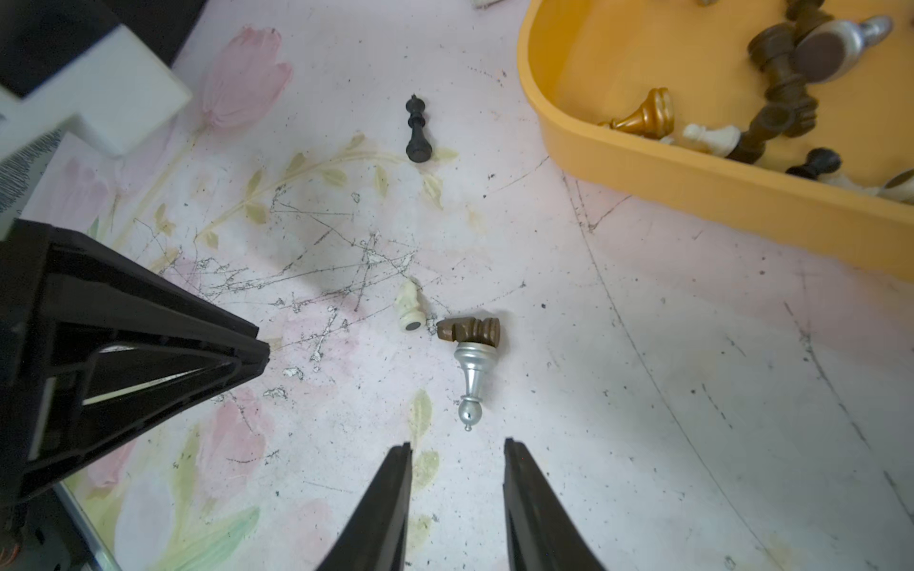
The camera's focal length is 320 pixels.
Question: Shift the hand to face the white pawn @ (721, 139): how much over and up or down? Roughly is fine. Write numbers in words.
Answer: Five inches to the right; three inches up.

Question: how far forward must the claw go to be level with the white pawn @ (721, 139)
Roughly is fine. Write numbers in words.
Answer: Five inches.

